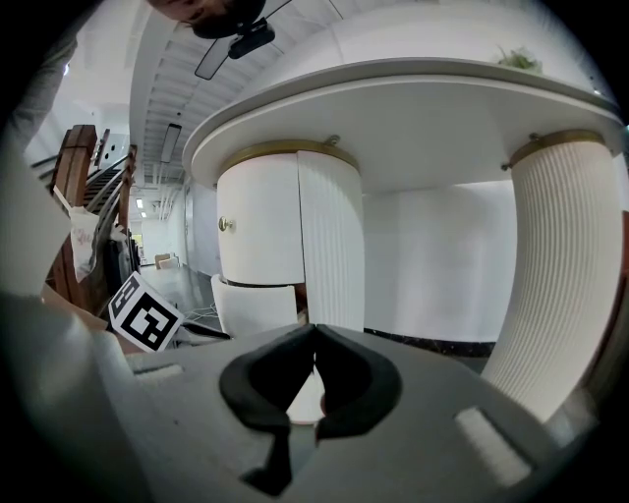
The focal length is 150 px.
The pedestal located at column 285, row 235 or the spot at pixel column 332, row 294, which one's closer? The pedestal located at column 285, row 235 is closer to the camera.
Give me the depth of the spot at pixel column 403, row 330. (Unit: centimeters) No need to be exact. 60 cm, roughly.
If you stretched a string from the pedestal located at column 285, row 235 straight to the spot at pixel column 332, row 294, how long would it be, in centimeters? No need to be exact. Best guess: 14 cm.
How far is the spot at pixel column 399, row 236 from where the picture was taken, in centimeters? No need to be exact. Somewhere near 58 cm.
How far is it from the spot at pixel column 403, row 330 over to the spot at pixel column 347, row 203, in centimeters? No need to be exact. Looks like 66 cm.
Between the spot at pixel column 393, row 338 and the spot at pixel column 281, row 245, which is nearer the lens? Should be the spot at pixel column 281, row 245.
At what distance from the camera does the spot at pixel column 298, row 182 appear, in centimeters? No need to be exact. Roughly 24 cm from the viewpoint.
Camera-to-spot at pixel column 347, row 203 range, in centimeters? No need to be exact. I'd say 28 cm.
